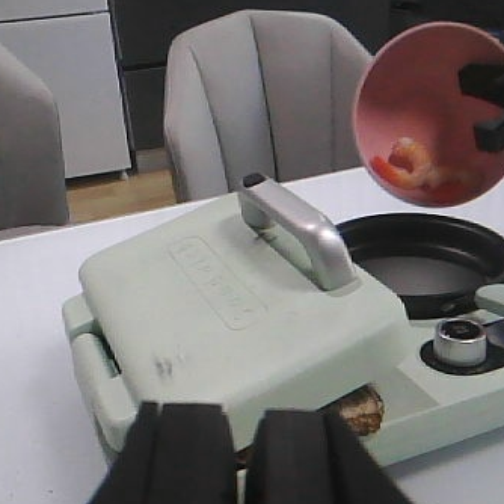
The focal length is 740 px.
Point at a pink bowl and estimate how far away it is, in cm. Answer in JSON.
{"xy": [408, 94], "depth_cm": 57.1}
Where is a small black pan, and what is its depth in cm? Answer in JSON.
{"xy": [432, 258], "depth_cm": 64.6}
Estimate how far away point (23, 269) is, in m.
0.82
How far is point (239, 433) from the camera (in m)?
0.41
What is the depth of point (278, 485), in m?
0.10
